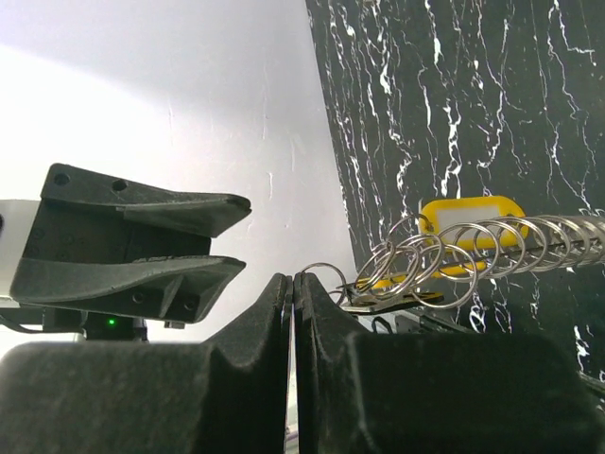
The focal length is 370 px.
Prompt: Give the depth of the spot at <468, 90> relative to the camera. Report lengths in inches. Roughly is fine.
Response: Approx. 15 in

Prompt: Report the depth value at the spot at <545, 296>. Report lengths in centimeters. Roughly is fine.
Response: Approx. 35 cm

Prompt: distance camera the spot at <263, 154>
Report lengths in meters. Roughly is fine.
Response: Approx. 0.80 m

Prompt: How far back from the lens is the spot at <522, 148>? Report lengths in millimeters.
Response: Approx. 342 mm

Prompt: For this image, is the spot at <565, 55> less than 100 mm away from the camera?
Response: No

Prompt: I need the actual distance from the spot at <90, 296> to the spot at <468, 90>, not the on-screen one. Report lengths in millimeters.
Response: Approx. 395 mm

